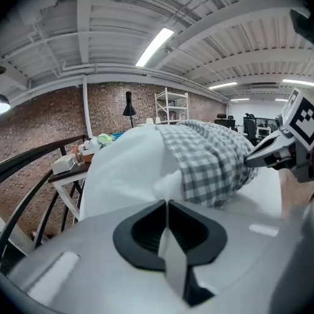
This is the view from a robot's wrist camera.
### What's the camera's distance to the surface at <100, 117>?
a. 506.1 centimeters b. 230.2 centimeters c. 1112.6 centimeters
b. 230.2 centimeters

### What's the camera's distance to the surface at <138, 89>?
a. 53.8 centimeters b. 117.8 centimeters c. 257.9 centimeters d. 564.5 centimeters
c. 257.9 centimeters

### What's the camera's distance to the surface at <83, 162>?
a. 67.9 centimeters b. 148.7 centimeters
a. 67.9 centimeters

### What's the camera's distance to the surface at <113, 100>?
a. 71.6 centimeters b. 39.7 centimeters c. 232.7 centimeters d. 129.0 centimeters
c. 232.7 centimeters

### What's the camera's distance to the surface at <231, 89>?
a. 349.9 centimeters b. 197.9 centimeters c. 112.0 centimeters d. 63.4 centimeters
a. 349.9 centimeters

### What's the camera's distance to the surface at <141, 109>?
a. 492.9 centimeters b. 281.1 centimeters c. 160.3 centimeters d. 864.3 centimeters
b. 281.1 centimeters

